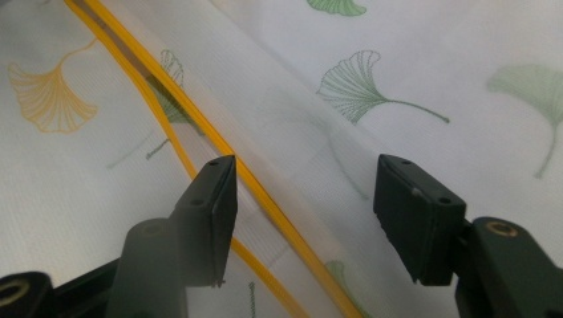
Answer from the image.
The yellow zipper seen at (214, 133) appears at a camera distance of 13.6 cm.
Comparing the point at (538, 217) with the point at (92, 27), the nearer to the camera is the point at (538, 217).
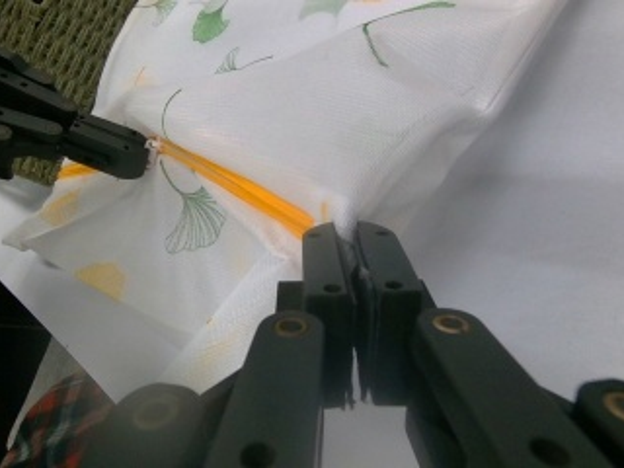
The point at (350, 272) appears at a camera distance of 9.6 cm.
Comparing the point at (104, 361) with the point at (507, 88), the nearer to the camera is the point at (507, 88).
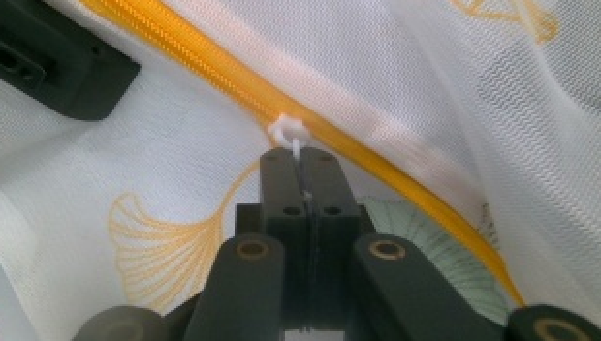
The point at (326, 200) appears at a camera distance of 8.4 cm.
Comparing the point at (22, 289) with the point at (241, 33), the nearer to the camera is the point at (241, 33).
